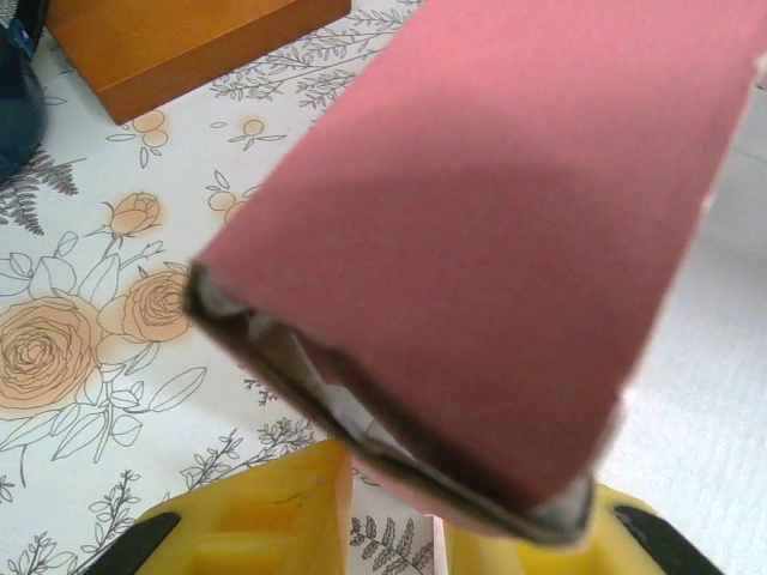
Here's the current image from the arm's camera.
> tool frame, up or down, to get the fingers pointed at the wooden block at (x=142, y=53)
Up.
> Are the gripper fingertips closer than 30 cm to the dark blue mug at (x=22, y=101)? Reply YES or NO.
YES.
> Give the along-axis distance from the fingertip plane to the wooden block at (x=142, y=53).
13.5 cm.
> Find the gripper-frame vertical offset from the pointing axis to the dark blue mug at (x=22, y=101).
Up by 6.0 cm.
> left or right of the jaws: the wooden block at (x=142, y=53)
Left.
